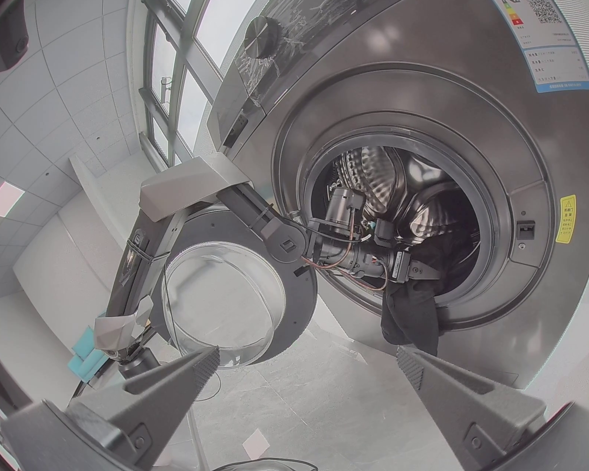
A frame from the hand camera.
Input: Find the depth of point (204, 233).
A) 381 mm
B) 734 mm
Output: A
Input: Give me the range from the camera to point (226, 163).
A) 124 mm
B) 492 mm
C) 247 mm
Output: C
Input: How far is point (442, 126) from me, looking through this camera?
A) 222 mm
B) 96 mm
C) 146 mm
Output: C
Input: Find the depth of point (403, 379).
A) 419 mm
B) 204 mm
C) 100 mm
D) 49 mm
Output: A
